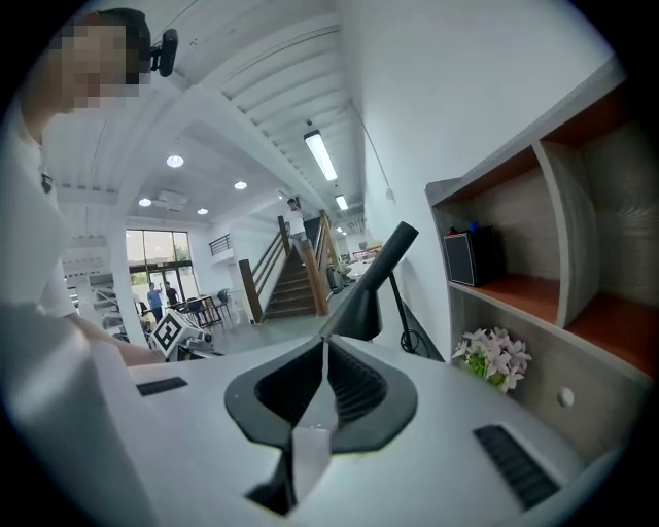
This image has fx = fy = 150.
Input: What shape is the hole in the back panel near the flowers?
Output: Round
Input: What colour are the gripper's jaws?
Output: The gripper's jaws are black.
Input: Depth of point x=291, y=169 minus depth of the lamp located at x=368, y=296 in inches?
Output: 77.4
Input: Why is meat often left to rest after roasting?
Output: Resting lets the juices settle so that less runs out when the meat is cut.
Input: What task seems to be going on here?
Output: A gripper seems to be working at a desk near a black stand-like object, though the exact task isn't clear.
Input: Tell me whether point x=410, y=296 is closer to the camera than point x=372, y=305.
Output: No
